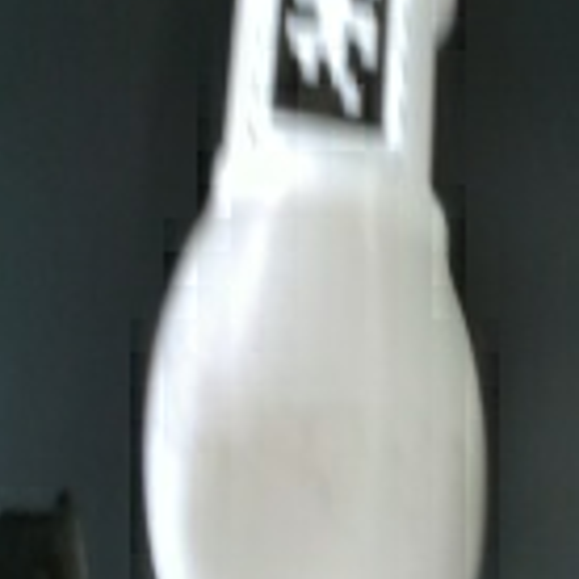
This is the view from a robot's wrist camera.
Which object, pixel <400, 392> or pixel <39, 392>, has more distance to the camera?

pixel <39, 392>

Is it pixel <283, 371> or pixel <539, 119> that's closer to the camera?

pixel <283, 371>

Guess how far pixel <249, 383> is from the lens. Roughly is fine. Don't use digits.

ninety-seven millimetres

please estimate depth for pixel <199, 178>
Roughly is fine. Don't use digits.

one hundred fifty-five millimetres

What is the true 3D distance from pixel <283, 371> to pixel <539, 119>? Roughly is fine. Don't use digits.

eighty-eight millimetres

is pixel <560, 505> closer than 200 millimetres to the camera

yes

